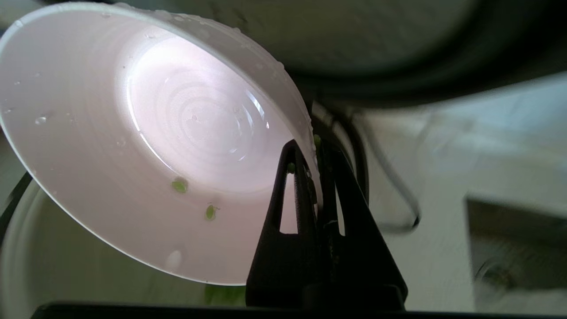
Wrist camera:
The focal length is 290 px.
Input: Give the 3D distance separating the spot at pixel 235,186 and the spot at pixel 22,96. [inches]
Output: approx 3.9 inches
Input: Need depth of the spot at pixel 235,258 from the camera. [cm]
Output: That's 14.6 centimeters.
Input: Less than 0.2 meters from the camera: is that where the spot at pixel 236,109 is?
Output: Yes
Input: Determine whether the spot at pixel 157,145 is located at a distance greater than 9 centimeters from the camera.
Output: Yes
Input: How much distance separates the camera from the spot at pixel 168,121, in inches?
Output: That's 5.8 inches.
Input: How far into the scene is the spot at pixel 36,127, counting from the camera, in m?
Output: About 0.111 meters from the camera.
